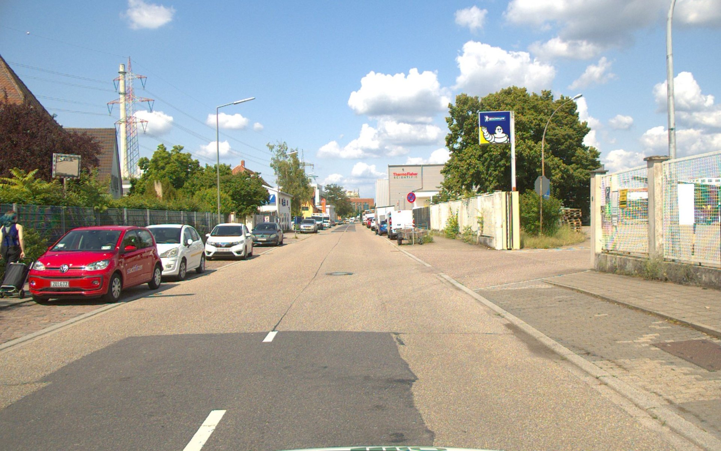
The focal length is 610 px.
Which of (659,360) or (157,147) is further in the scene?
(157,147)

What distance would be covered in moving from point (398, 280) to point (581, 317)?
6.59m

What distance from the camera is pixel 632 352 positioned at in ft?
23.0

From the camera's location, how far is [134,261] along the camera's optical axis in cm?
1306

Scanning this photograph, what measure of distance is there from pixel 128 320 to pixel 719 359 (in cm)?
858

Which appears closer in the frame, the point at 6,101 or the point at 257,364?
the point at 257,364

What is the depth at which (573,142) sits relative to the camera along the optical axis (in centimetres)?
5645

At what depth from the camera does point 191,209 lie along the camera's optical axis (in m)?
33.9

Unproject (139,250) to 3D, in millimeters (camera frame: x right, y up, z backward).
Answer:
(-4838, -574, -12930)

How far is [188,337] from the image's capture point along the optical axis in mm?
8293

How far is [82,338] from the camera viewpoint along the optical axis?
870 cm

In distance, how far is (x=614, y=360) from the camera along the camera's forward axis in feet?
21.7

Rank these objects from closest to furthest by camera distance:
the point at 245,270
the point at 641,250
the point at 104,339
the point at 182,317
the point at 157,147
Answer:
the point at 104,339 → the point at 182,317 → the point at 641,250 → the point at 245,270 → the point at 157,147

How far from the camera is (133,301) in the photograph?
12684 millimetres

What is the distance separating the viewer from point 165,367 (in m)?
6.61

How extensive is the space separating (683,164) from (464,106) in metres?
43.7

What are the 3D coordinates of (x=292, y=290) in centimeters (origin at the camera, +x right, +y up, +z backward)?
(-168, -147, -1371)

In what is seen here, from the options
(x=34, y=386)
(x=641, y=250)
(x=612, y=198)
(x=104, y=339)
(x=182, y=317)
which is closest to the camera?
(x=34, y=386)

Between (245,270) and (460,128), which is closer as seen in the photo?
(245,270)

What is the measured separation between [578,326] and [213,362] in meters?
5.08

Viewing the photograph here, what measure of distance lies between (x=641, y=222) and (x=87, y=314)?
11.6 m

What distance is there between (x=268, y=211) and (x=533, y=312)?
61.9 meters

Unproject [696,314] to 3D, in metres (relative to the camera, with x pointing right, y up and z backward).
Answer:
(4.56, -1.22, -8.39)
